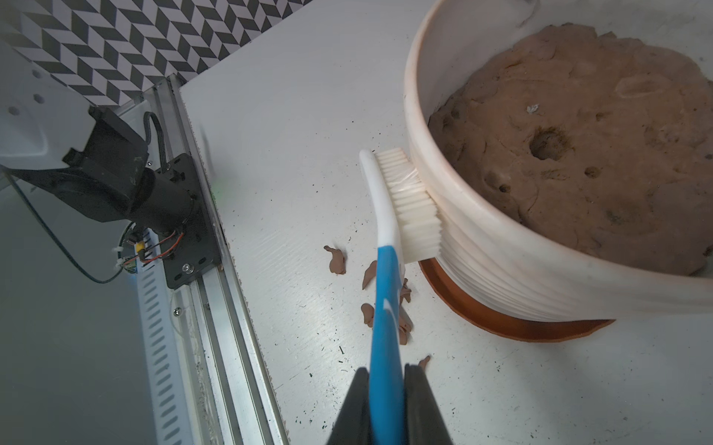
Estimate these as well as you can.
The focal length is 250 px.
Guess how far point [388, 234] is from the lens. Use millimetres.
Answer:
106 mm
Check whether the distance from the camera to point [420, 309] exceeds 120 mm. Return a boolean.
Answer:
true
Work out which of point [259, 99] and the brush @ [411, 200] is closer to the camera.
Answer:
the brush @ [411, 200]
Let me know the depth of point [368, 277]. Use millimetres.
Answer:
267 mm
